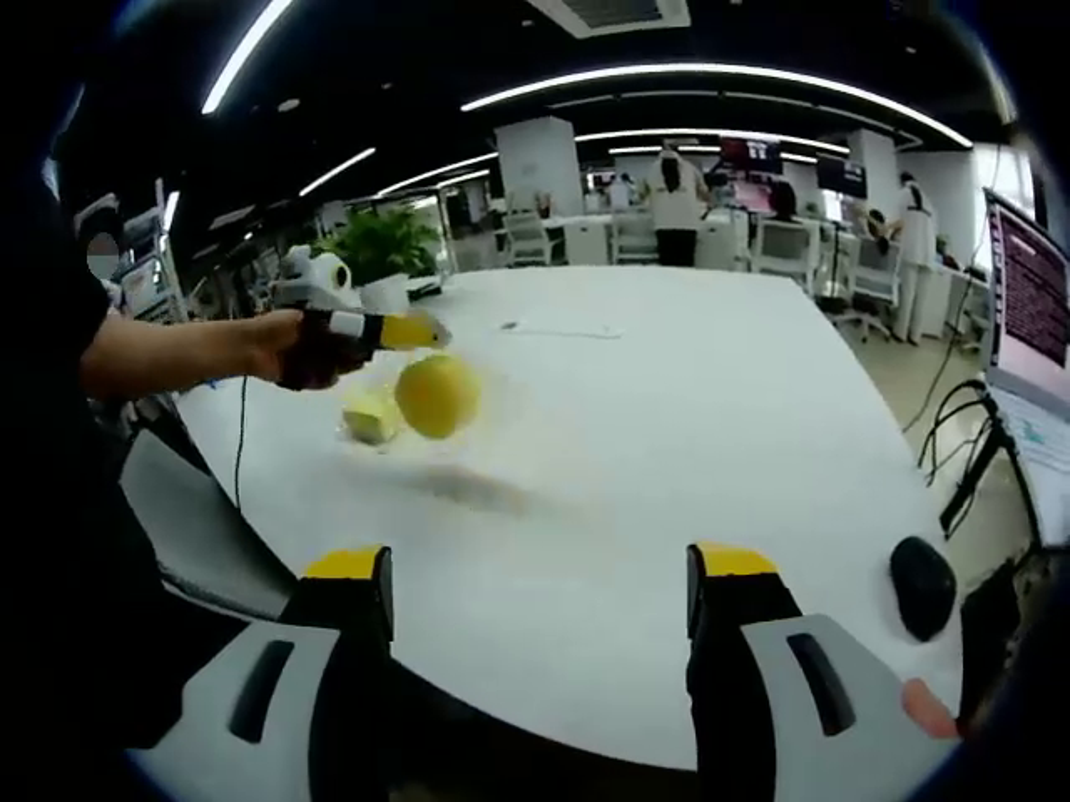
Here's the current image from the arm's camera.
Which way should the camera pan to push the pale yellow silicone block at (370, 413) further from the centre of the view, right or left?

Right.

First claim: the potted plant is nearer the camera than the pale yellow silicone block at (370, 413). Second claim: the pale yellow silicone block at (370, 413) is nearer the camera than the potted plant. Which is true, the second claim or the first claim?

The second claim.

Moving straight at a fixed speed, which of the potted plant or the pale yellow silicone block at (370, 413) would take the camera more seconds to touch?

The potted plant.

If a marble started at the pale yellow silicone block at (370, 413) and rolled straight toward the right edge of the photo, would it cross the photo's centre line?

Yes.

